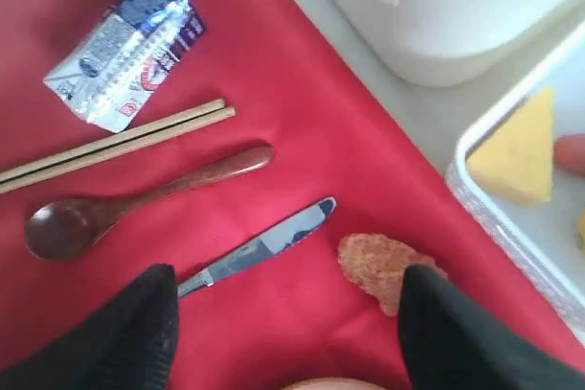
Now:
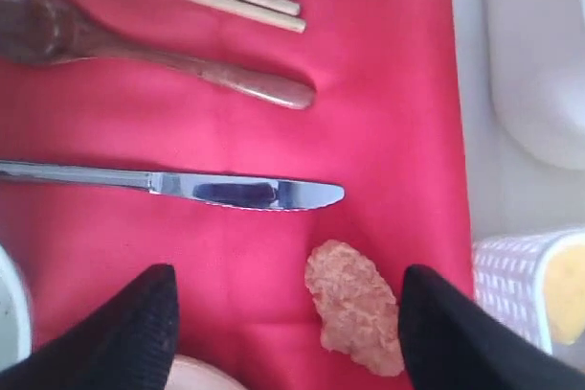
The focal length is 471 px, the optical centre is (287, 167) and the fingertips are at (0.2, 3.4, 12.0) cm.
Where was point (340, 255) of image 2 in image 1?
[354, 244]
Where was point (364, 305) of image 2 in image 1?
[393, 267]
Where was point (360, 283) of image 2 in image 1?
[381, 254]
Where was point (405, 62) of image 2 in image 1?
[313, 86]
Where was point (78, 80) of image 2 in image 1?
[115, 242]
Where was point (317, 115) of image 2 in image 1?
[281, 160]
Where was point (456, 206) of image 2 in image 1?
[410, 156]
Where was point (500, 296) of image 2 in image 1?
[469, 199]
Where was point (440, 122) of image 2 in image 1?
[362, 107]
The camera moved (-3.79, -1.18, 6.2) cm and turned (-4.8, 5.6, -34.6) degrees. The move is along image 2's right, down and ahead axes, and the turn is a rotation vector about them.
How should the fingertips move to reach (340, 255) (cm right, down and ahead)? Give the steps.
In image 1: (354, 244)
Lens distortion: small
Corrected for the turn = (354, 244) rotated by (4.8, -5.6, 34.6) degrees = (267, 217)
Disparity in x = 267 − 340 = -73 px
Pixels from centre = 267 − 287 = -20 px
Depth = (focal length × move right − pixels from centre × move ahead) / disparity = (471 × (-3.79) − (-20) × 6.2) / (-73) = (-1785.09 − (-124)) / (-73) = -1661.09 / (-73) = 22.8 cm
Right of the camera = (x − centre x) × depth / focal length = (340 − 287) × 22.8 / 471 = 2.6 cm
Down from the camera = (y − centre y) × depth / focal length = (255 − 167) × 22.8 / 471 = 4.3 cm
Offset = (right, down, depth) − fingertips = (2.6, 4.3, 22.8) − (0.2, 3.4, 12.0) = (2.4, 0.9, 10.8) cm
Between the fingers? no
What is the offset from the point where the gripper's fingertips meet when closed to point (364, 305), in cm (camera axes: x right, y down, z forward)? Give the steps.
In image 1: (393, 267)
Lens distortion: small
Corrected for the turn = (393, 267) rotated by (4.8, -5.6, 34.6) degrees = (285, 256)
Disparity in x = 285 − 364 = -79 px
Pixels from centre = 285 − 287 = -2 px
Depth = (focal length × move right − pixels from centre × move ahead) / disparity = (471 × (-3.79) − (-2) × 6.2) / (-79) = (-1785.09 − (-12.4)) / (-79) = -1772.69 / (-79) = 22.4 cm
Right of the camera = (x − centre x) × depth / focal length = (364 − 287) × 22.4 / 471 = 3.7 cm
Down from the camera = (y − centre y) × depth / focal length = (305 − 167) × 22.4 / 471 = 6.6 cm
Offset = (right, down, depth) − fingertips = (3.7, 6.6, 22.4) − (0.2, 3.4, 12.0) = (3.5, 3.2, 10.4) cm
Between the fingers? no
